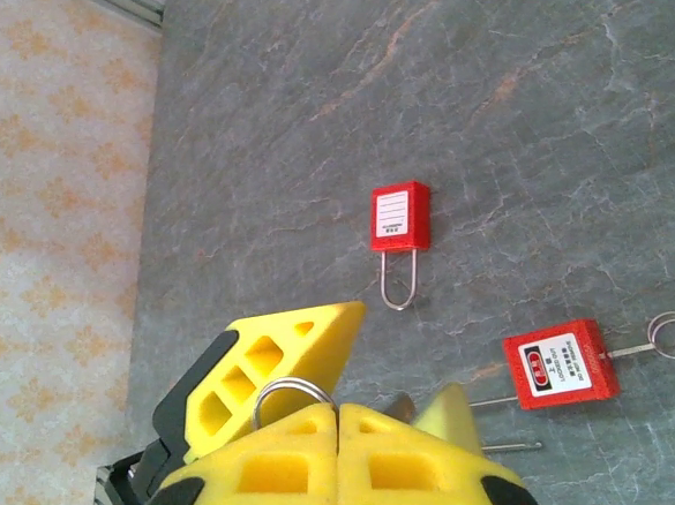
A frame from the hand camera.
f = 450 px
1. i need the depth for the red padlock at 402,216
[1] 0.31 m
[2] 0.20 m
1
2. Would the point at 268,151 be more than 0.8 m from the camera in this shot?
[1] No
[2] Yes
1
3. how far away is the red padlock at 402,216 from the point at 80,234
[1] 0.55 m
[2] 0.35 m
1
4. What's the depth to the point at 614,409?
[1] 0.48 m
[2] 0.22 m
2
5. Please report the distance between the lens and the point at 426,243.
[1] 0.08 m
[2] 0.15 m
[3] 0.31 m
3
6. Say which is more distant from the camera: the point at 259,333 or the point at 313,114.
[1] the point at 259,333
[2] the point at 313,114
2
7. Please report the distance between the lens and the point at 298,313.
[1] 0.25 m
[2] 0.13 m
2
